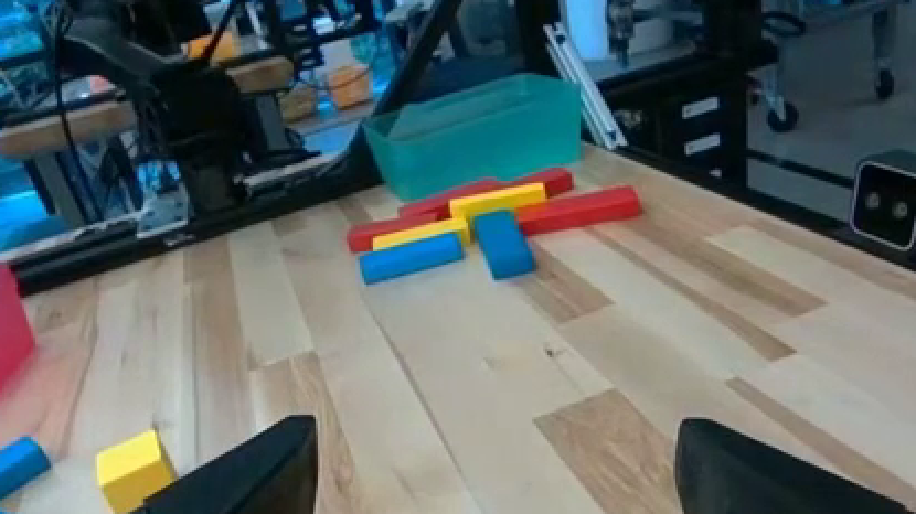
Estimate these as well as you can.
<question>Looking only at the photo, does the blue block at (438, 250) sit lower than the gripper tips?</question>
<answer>no</answer>
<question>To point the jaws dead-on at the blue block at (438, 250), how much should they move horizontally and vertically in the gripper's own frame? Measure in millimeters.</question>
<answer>left 8 millimeters, down 57 millimeters</answer>
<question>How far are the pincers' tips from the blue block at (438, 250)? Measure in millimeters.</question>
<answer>349 millimeters</answer>
